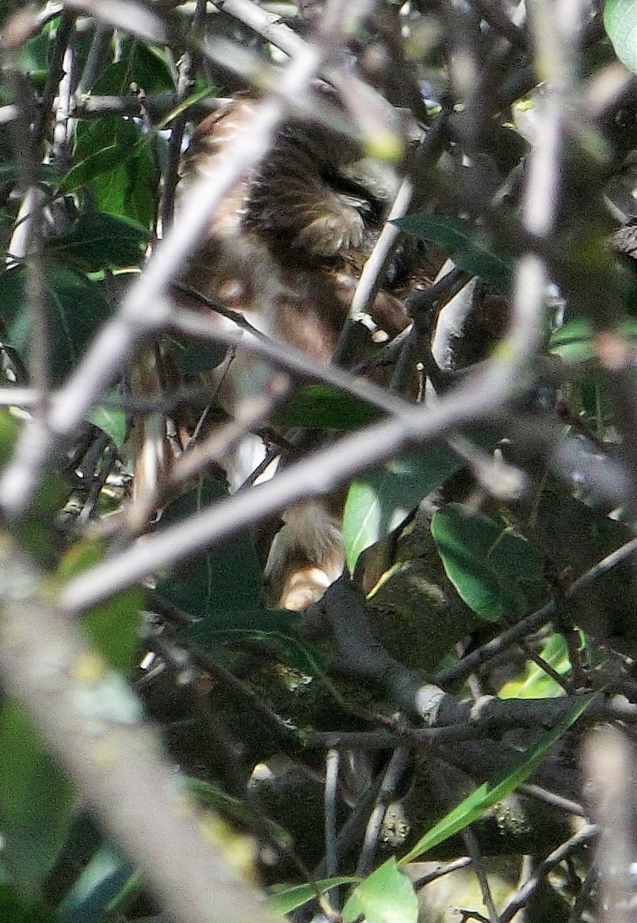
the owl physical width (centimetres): 8
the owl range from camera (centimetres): 76
